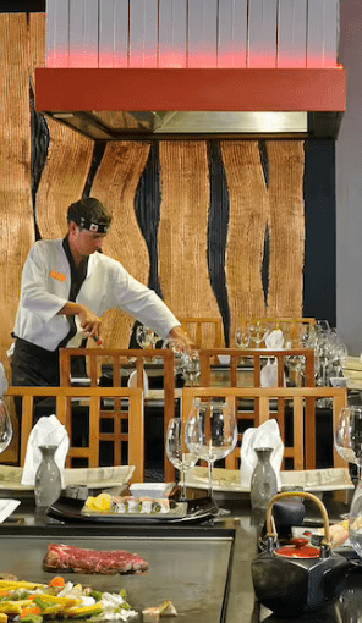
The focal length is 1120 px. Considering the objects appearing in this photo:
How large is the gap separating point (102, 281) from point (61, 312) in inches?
19.1

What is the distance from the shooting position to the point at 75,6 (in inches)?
227

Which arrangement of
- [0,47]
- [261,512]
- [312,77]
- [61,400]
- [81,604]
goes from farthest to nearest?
1. [0,47]
2. [312,77]
3. [61,400]
4. [261,512]
5. [81,604]

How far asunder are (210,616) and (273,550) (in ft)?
0.66

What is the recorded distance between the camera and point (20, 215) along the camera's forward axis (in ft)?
23.6

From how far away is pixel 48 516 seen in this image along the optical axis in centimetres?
237

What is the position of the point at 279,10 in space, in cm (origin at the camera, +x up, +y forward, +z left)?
(153, 572, -50)

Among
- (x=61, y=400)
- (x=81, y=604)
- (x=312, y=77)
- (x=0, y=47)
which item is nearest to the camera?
(x=81, y=604)

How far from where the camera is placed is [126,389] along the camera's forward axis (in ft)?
10.1

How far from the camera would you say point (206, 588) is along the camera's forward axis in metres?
1.89

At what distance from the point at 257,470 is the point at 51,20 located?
3834 millimetres

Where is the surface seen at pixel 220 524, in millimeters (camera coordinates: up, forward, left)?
(-438, 2296, -82)

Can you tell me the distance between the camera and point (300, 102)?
5.09 metres

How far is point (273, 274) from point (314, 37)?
2022 mm

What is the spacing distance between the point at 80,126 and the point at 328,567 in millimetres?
4617

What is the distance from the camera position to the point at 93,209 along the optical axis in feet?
18.1

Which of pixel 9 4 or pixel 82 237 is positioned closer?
pixel 82 237

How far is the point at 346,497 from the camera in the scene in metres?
2.62

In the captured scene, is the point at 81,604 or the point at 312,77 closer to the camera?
the point at 81,604

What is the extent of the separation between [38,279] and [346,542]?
392cm

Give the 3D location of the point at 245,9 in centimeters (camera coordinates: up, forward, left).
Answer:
(155, 577, -33)

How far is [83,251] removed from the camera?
5.77 meters

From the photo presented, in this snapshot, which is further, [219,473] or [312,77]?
[312,77]
